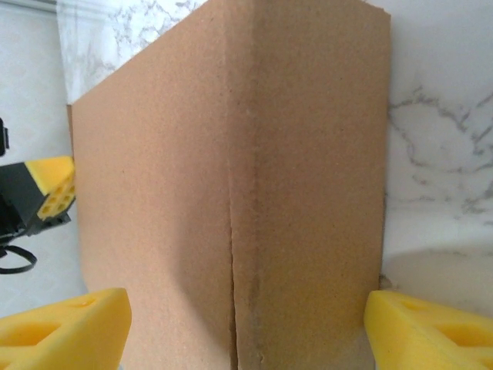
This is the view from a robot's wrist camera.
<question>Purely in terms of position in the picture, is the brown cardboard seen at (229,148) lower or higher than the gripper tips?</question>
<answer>The brown cardboard seen at (229,148) is higher in the picture.</answer>
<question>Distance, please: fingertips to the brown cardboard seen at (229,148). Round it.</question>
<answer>The gap is 5 centimeters.</answer>
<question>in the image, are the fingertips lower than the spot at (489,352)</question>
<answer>No.</answer>
